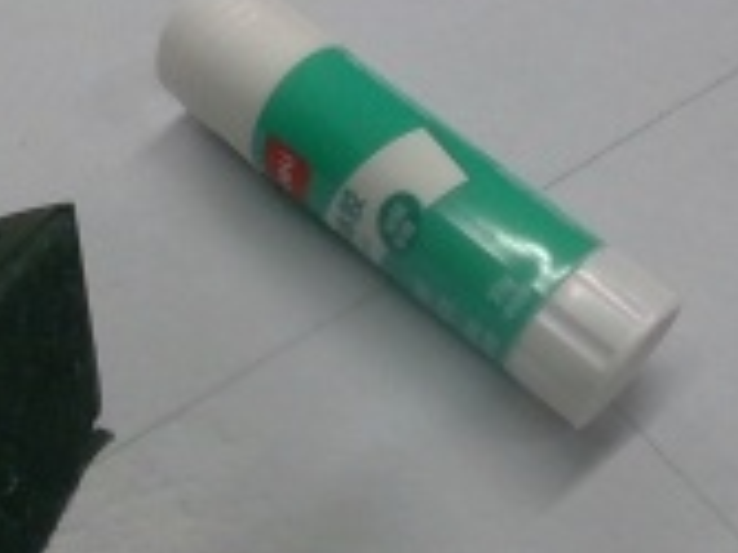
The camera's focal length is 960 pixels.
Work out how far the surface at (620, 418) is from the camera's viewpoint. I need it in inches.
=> 6.0 in
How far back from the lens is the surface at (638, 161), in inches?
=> 7.2 in
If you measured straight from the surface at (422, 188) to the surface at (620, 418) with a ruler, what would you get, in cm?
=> 4.9 cm
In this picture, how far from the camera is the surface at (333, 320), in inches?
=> 6.3 in
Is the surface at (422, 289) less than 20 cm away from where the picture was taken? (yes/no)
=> Yes
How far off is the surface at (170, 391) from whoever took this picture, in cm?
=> 15.3 cm
